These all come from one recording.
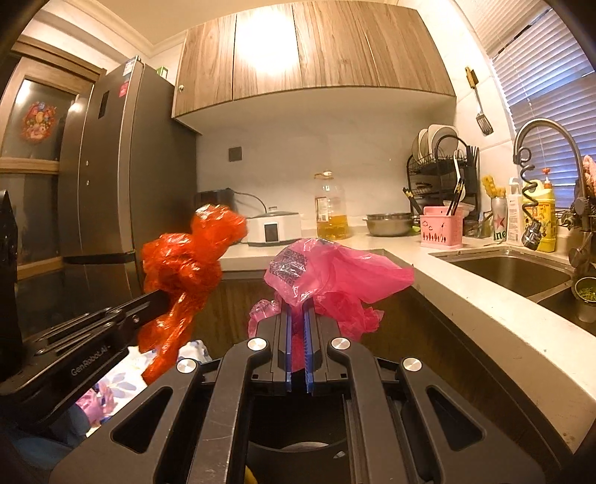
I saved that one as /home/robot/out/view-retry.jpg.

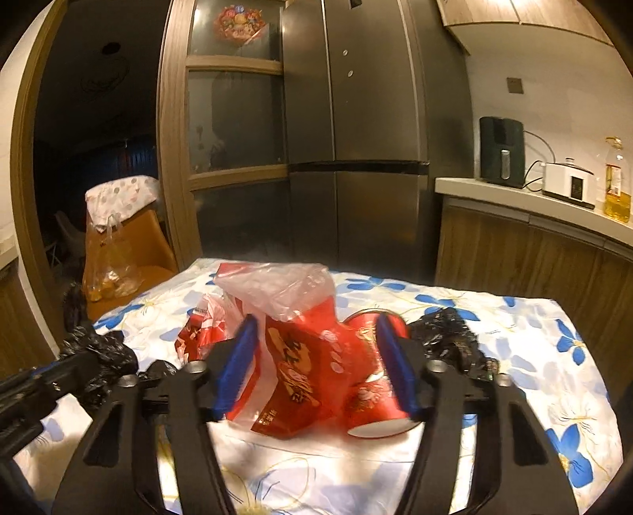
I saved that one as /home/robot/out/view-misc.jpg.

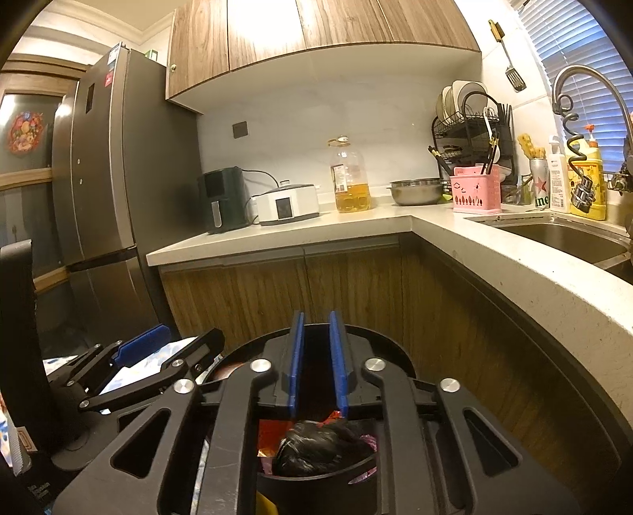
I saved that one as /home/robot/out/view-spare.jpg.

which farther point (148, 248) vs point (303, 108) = point (303, 108)
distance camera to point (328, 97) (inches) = 43.0
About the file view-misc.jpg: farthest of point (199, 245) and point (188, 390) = point (199, 245)
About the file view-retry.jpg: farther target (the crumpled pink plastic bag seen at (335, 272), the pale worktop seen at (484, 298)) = pale worktop
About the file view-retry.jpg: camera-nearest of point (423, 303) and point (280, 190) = point (423, 303)
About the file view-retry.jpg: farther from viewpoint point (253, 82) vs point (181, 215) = point (181, 215)
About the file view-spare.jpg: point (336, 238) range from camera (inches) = 28.2
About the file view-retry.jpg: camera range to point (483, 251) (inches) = 22.7
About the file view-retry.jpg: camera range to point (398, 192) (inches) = 49.4
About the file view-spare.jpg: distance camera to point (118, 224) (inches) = 26.5
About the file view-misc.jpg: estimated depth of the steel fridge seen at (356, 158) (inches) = 32.0
